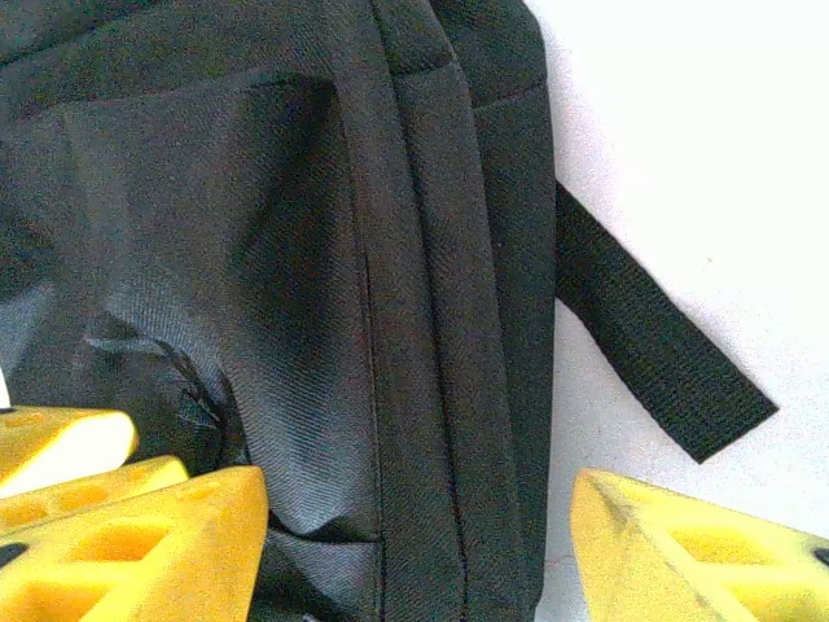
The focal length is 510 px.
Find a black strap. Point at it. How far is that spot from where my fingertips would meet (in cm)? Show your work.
Where the fingertips would meet: at (419, 493), depth ≈ 9.4 cm
Black strap: at (697, 395), depth ≈ 14.4 cm
Forward = object depth − fingertip depth = 14.4 − 9.4 = 5.0 cm
Right of the fingertips ≈ 8.0 cm
Down from the fingertips ≈ -1.0 cm
Total distance = √(forward² + right² + down²) = √(5.0² + 8.0² + (-1.0)²) = 9.5 cm
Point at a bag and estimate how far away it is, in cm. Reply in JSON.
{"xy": [277, 239], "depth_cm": 13.6}
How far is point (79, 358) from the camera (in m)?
0.210
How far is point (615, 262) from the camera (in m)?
0.153
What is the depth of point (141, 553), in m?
0.074
